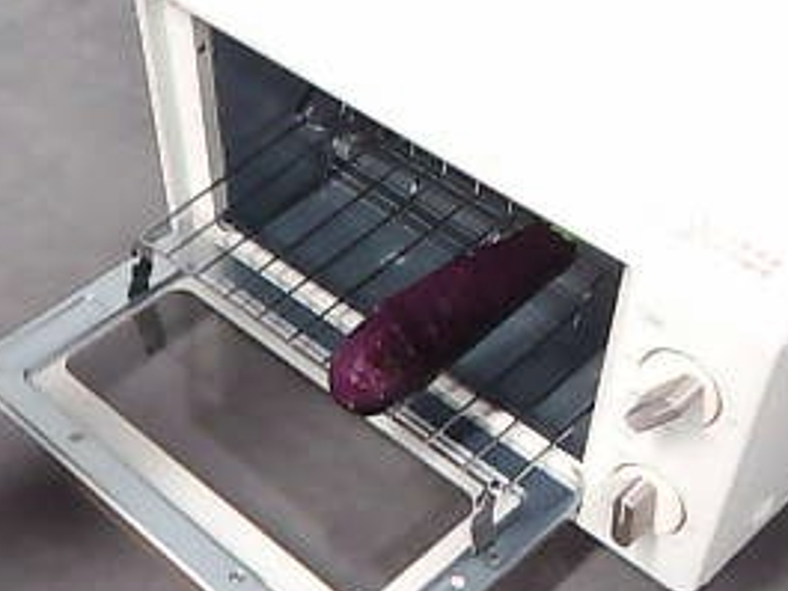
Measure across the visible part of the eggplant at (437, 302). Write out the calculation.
Physical size ~ 3.7 cm
Edges: (420, 281), (471, 342)
Size in the image = sqrt((471 - 420)**2 + (342 - 281)**2) = 80 px
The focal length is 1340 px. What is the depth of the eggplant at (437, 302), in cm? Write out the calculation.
Distance from the camera = focal length * physical size / size in the image = 1340 * 3.7 / 80 = 62.0 cm
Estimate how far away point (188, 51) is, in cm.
67.3
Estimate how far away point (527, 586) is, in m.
0.659
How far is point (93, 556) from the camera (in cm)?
68.5
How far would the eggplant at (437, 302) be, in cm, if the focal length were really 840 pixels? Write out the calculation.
Distance from the camera = focal length * physical size / size in the image = 840 * 3.7 / 80 = 38.9 cm
